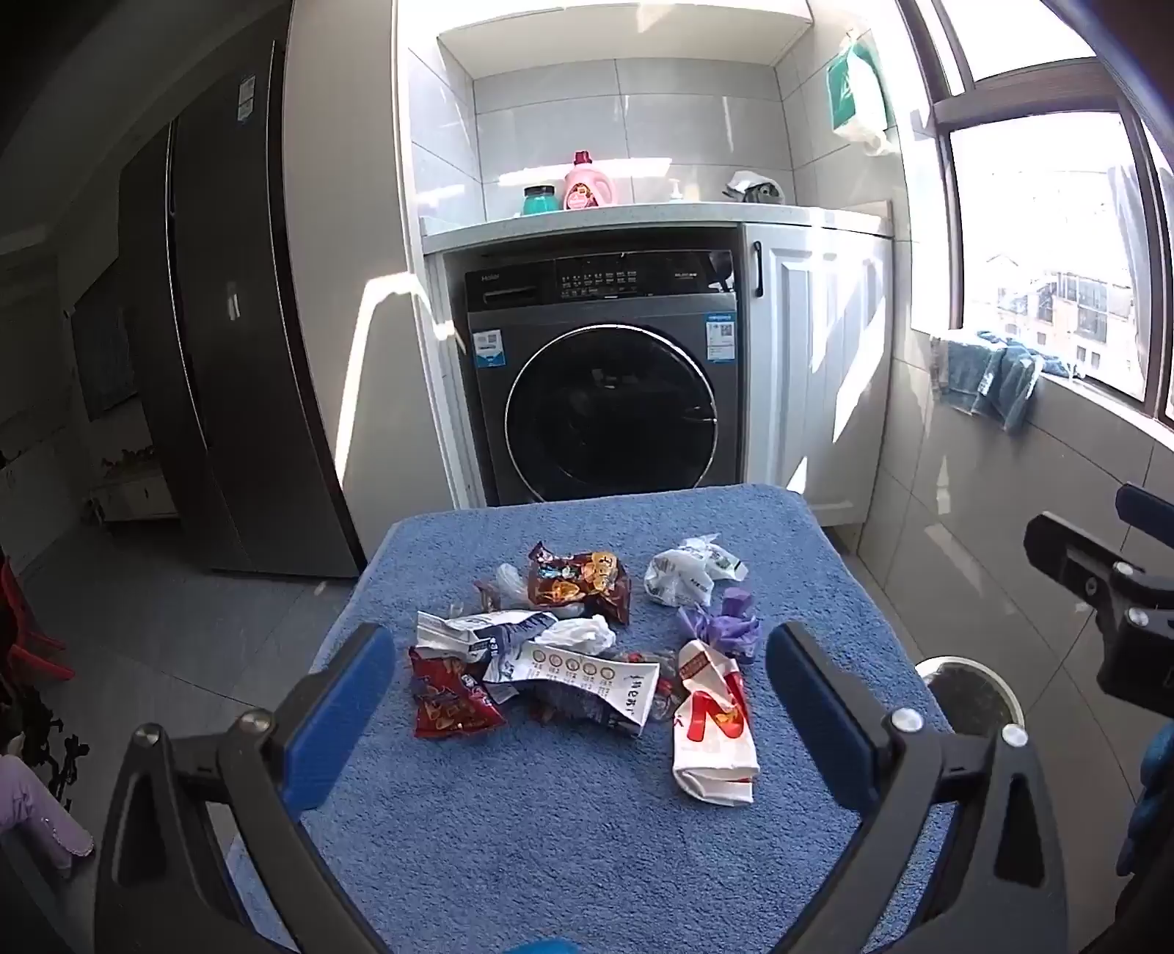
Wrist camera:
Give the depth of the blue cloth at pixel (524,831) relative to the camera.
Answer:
It's about 243 millimetres away.
